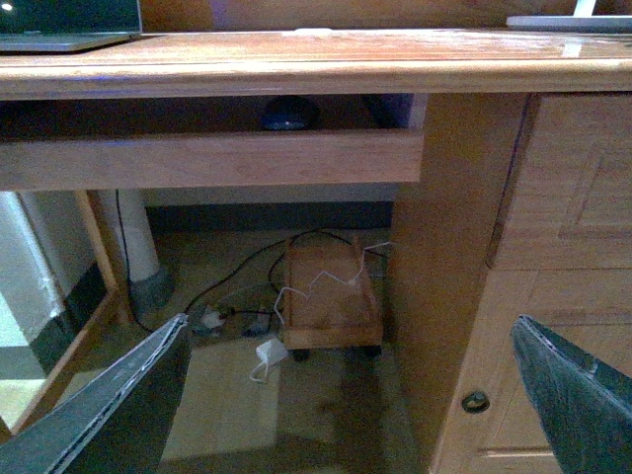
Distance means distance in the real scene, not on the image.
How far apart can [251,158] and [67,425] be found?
307mm

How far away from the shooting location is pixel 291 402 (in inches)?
39.17

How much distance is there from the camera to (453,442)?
0.641 metres

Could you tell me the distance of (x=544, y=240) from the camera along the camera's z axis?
17.20 inches

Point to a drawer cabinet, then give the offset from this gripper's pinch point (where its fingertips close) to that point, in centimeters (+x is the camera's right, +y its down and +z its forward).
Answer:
[573, 197], offset (26.1, -6.8, 30.7)

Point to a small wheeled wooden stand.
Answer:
(331, 296)

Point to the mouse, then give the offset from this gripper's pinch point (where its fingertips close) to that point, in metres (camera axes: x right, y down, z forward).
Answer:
(289,114), offset (-0.032, -0.141, 0.263)

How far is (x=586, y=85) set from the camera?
1.094ft

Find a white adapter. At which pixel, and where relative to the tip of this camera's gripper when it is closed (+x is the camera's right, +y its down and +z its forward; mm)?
(269, 353), offset (-144, 298, 1032)

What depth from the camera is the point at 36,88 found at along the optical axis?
336 mm

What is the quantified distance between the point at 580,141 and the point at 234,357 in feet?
3.290

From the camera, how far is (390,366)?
1.076 metres

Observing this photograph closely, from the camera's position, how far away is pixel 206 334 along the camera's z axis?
122.1cm

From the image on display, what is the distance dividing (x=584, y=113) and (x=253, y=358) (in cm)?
99.2

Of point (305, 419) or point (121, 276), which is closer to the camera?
point (305, 419)

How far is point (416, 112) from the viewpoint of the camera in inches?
14.39

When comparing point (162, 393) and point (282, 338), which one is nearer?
point (162, 393)

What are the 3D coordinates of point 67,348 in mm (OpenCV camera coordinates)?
(-704, 302, 1104)

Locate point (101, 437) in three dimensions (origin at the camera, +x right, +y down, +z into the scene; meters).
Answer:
(-0.036, 0.033, 0.066)

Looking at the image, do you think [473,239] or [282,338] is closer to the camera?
[473,239]

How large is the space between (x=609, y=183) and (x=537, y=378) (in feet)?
1.332
